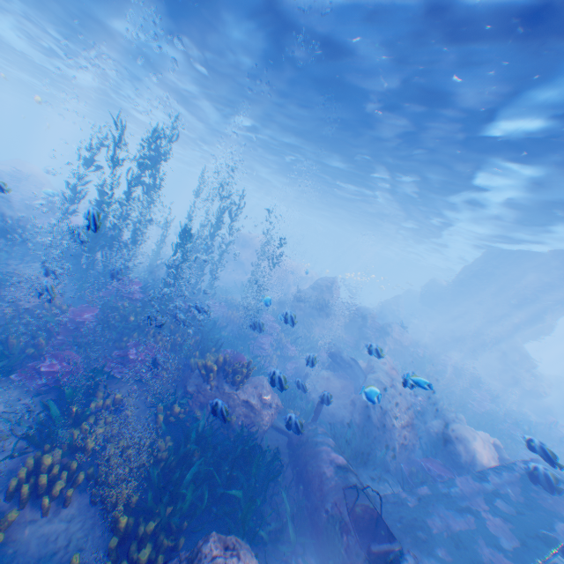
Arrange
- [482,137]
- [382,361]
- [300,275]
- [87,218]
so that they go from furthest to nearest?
[300,275], [382,361], [482,137], [87,218]

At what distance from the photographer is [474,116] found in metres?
10.7

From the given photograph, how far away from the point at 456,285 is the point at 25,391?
34551 mm

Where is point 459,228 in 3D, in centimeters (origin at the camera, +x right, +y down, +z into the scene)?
(1612, -484, 2559)

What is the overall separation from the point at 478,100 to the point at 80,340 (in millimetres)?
15565

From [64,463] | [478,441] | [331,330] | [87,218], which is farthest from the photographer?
[331,330]

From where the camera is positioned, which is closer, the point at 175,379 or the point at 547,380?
the point at 175,379

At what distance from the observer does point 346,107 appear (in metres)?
13.4

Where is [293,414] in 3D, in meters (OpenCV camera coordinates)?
(0.26, 3.08, 6.54)

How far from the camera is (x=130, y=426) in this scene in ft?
22.3

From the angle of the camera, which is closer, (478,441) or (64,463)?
(64,463)

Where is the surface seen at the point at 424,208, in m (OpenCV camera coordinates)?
(11.99, -6.20, 23.77)

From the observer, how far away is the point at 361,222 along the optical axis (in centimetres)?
4131

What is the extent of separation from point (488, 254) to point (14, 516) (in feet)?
114

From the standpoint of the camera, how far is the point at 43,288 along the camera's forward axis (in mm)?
6773

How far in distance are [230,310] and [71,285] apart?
775 centimetres

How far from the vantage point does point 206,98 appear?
18.6 meters

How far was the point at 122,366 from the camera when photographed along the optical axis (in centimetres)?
824

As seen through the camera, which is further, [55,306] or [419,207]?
[419,207]

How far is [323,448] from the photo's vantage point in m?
7.29

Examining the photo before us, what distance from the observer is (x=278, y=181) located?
35.4 m

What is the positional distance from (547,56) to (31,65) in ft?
130

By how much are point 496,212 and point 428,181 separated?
5.25 m
